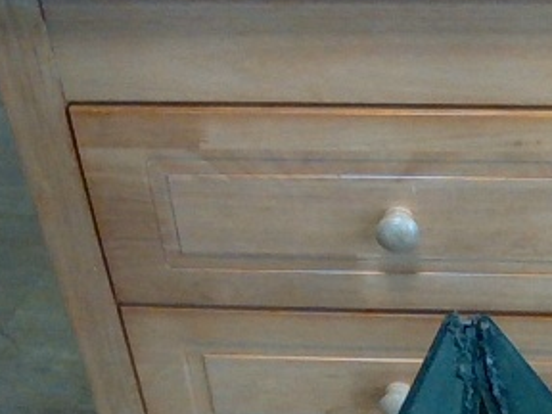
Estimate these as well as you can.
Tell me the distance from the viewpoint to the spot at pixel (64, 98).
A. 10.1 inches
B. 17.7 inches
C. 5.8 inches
B
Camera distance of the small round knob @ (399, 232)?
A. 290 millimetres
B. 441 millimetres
B
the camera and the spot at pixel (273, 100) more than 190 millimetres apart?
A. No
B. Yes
B
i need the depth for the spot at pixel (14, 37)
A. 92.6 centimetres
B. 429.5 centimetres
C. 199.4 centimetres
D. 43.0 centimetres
D
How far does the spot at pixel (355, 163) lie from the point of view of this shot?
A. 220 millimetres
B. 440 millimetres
B
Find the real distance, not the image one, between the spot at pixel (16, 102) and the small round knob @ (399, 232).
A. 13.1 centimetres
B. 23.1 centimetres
B
